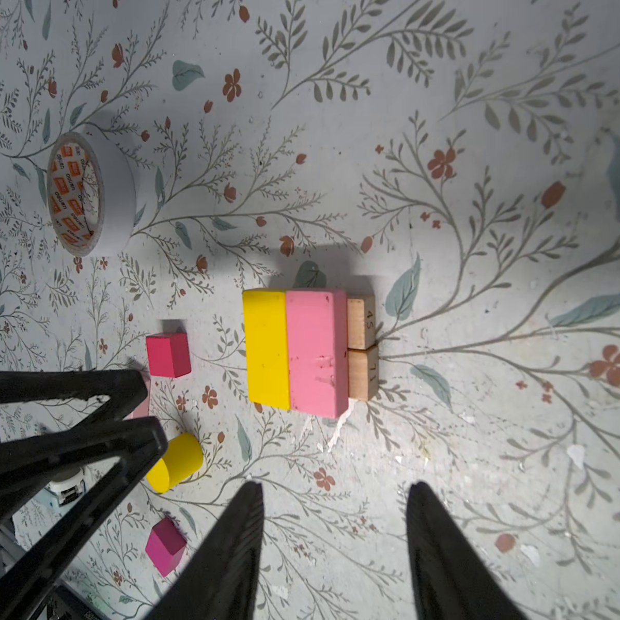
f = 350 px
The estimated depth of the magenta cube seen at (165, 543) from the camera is 29.3cm.
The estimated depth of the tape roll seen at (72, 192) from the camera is 31.1cm.
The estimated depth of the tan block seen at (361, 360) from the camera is 17.8cm.
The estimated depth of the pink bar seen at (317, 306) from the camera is 16.9cm.
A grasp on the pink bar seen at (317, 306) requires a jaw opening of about 3.0cm.
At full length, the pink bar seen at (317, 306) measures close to 6.0cm.
